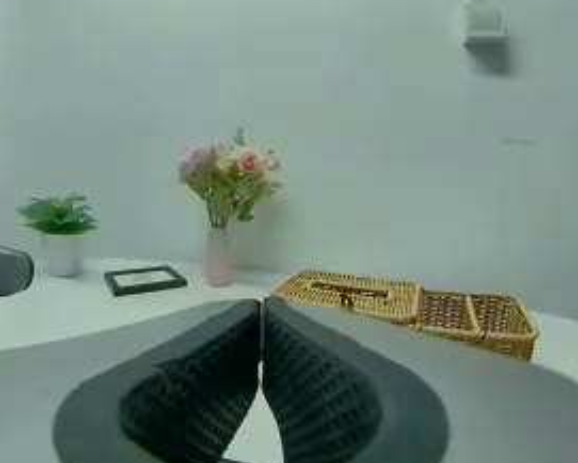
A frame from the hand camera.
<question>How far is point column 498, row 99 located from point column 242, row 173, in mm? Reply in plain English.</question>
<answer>Point column 242, row 173 lies at a distance from point column 498, row 99 of about 605 mm.</answer>
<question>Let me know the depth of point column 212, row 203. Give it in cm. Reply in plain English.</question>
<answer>From the viewpoint of this photo, point column 212, row 203 is 68.3 cm away.</answer>
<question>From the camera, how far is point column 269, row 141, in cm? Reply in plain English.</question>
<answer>In camera coordinates, point column 269, row 141 has a depth of 78.5 cm.</answer>
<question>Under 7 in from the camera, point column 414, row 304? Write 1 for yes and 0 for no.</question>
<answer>0</answer>
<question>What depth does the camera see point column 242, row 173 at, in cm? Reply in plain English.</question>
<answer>Point column 242, row 173 is at a depth of 64.7 cm.</answer>
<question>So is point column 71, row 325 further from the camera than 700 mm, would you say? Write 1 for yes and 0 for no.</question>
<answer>0</answer>
